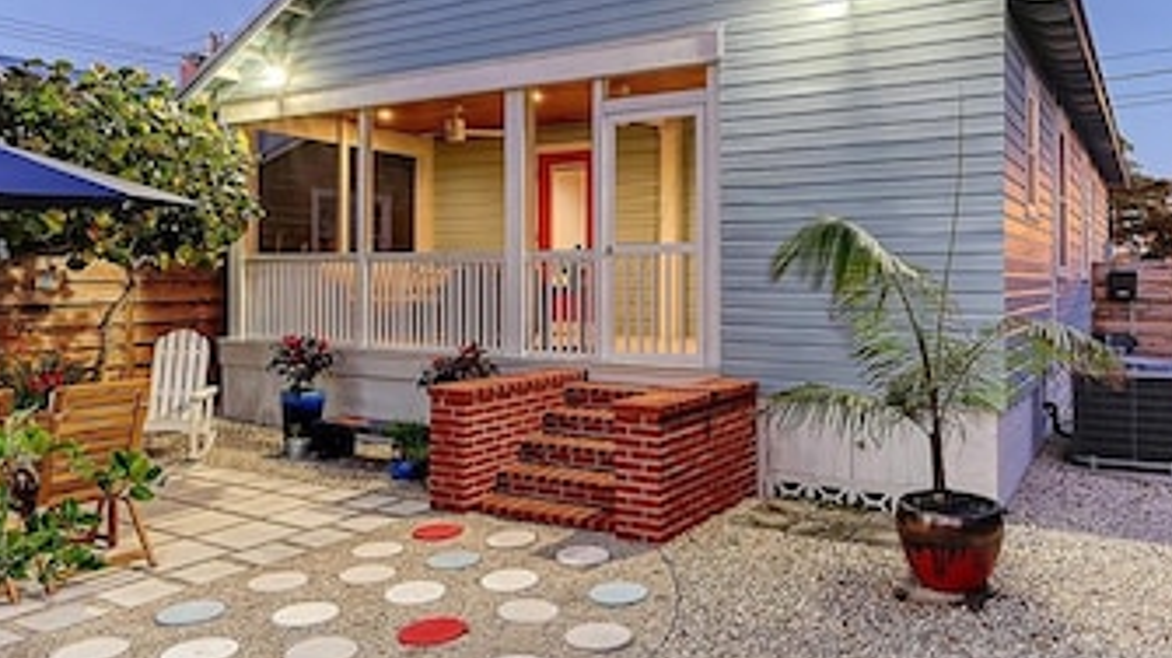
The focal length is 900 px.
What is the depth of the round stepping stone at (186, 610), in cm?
452.7
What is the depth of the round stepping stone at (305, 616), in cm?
453.7
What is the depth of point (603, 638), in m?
4.23
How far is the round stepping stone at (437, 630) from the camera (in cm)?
428.9
